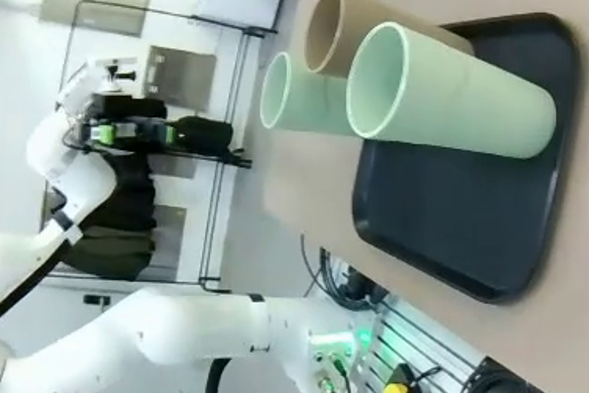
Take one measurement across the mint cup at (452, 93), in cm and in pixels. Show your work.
True size: about 7.2 cm
Edge pixels: (445, 147), (458, 52)
Apparent size = sqrt((458 - 445)^2 + (147 - 52)^2) = 96 px
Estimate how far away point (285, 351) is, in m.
0.961
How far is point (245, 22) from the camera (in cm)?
382.2
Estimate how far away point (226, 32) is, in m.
3.992
